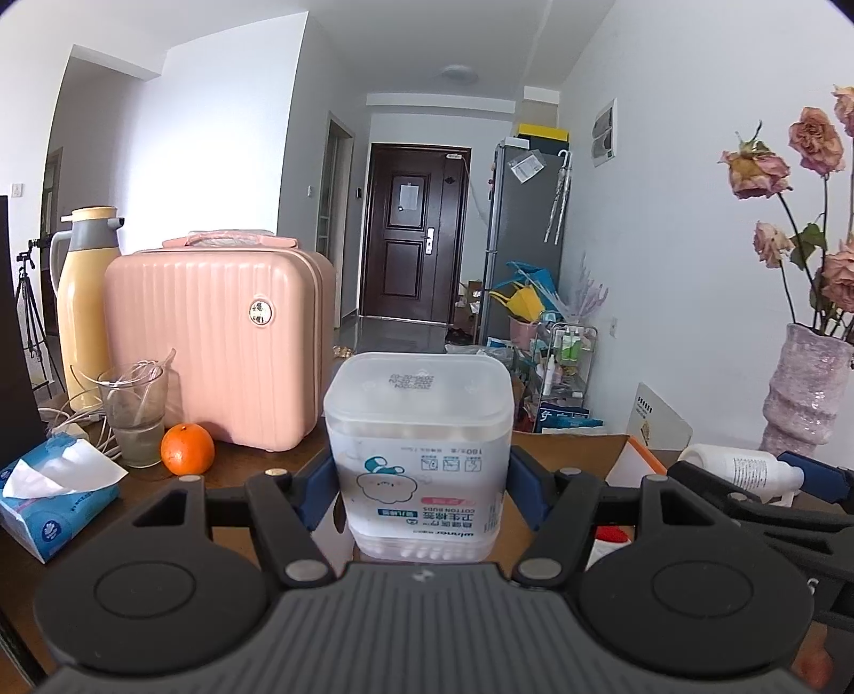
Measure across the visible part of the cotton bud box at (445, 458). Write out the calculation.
Actual size ≈ 5.7 cm
Edges: (332, 454), (508, 461)
Size in the image = √((508 − 332)² + (461 − 454)²) = 176 px
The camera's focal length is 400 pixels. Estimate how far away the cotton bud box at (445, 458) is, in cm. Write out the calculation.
Distance = focal length × actual size / size in the image = 400 × 5.7 / 176 = 13.0 cm
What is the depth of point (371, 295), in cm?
484.0
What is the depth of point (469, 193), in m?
4.372
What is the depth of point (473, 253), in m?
4.570
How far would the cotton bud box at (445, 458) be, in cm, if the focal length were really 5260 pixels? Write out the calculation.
Distance = focal length × actual size / size in the image = 5260 × 5.7 / 176 = 170.4 cm
